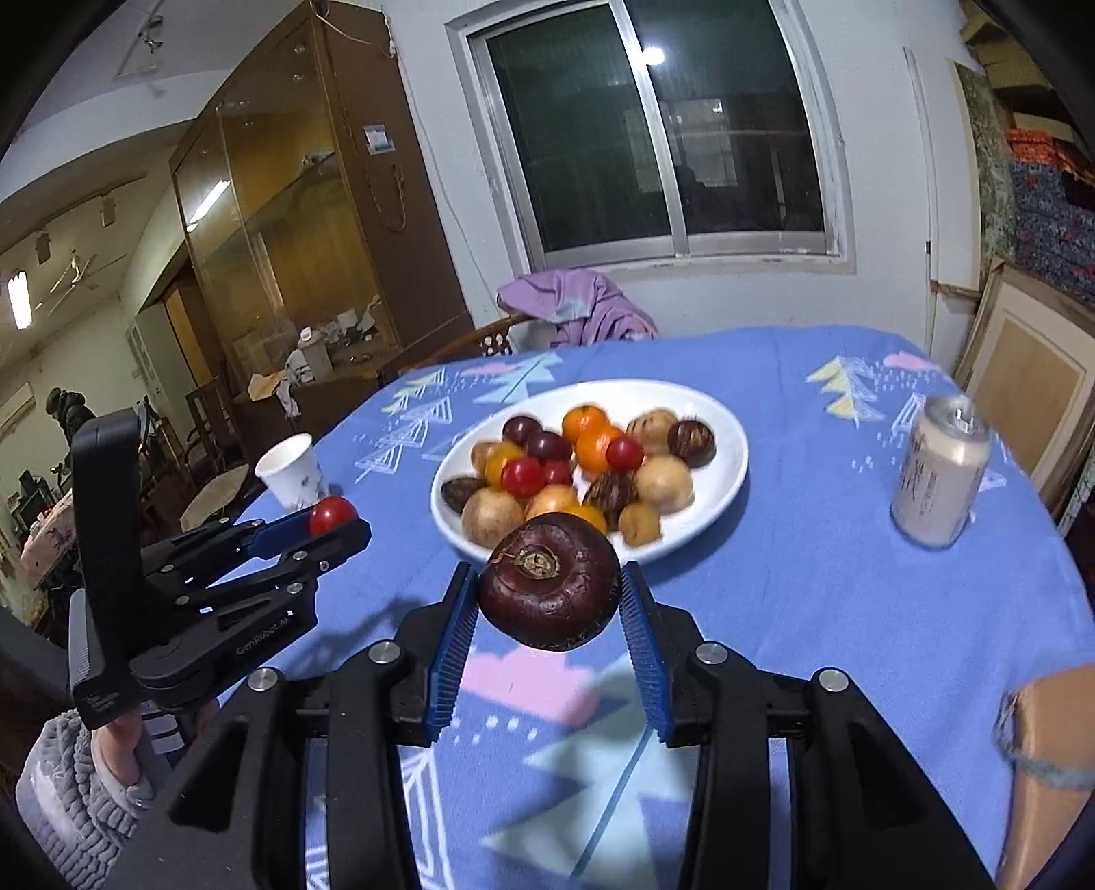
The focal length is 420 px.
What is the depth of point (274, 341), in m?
1.481
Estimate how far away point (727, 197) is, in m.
1.095
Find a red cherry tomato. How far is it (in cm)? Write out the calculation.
Pixel: (522, 474)
Endpoints: (501, 477), (543, 477)
Apparent size = 543 - 501 = 42 px
Actual size ≈ 3.0 cm
Depth = focal length × actual size / apparent size = 420 × 3.0 / 42 = 30.0 cm
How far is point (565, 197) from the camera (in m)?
1.309
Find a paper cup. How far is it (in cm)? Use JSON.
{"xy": [291, 471], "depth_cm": 36.6}
